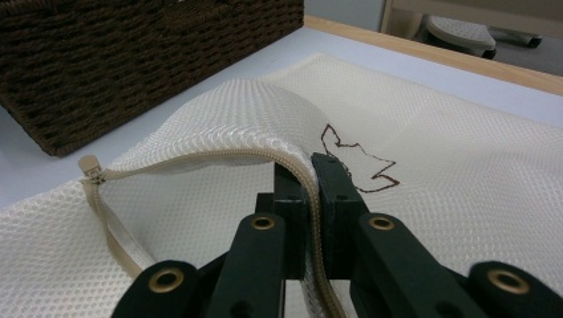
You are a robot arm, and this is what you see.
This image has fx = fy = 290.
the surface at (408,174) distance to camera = 22.3 cm
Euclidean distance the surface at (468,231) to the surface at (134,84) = 30.2 cm
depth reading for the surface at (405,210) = 19.7 cm
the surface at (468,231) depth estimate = 18.3 cm
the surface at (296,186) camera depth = 8.6 cm
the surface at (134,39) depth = 26.1 cm
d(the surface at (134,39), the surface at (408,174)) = 26.4 cm
